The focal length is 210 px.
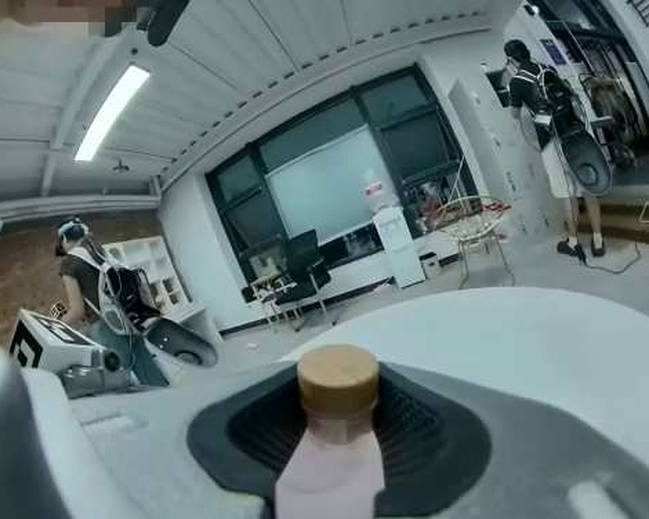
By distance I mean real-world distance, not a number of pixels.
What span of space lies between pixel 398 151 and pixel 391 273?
5.090 ft

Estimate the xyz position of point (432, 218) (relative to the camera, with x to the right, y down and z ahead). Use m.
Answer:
(1.347, -0.515, 2.380)

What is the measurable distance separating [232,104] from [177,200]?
1.781m

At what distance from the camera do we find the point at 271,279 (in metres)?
2.267

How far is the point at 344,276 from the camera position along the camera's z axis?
2.531 m

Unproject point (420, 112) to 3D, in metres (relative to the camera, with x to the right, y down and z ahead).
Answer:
(1.167, -1.858, 2.138)

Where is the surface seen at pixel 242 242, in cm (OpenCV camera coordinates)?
(-130.8, -27.3, 324.4)

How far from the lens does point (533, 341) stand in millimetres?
158

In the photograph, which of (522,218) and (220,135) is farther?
(220,135)

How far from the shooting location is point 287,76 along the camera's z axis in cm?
209.5

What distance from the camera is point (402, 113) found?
87.16 inches

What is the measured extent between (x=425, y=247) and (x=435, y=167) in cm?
105.5

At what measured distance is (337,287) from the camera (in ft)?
8.457

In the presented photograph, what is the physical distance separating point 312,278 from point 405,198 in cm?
155.0

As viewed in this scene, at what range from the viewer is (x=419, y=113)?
84.45 inches

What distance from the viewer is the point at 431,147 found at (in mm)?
2252

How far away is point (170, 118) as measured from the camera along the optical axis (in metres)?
1.909

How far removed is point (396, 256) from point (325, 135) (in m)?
1.897

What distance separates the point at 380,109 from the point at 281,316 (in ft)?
10.227

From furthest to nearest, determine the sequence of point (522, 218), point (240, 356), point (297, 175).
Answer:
point (297, 175) > point (240, 356) > point (522, 218)

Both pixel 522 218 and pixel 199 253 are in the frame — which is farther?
pixel 199 253

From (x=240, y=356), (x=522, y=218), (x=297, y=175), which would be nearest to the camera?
(x=522, y=218)

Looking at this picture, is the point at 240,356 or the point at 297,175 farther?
the point at 297,175
